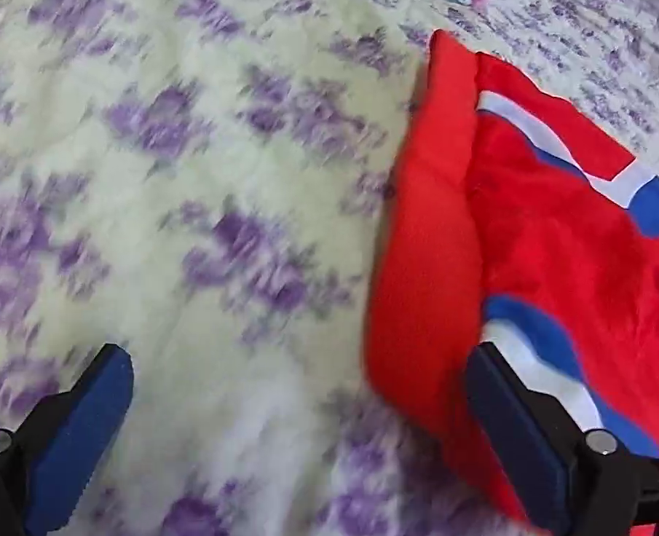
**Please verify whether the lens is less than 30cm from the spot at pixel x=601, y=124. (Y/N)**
N

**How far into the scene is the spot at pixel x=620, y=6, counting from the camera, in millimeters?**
566mm

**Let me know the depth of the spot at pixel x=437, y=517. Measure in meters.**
0.124m

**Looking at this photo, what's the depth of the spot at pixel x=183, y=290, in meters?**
0.136m

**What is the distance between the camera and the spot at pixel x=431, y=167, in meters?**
0.186m

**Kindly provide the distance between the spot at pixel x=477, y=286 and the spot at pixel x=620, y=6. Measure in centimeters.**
77.7cm

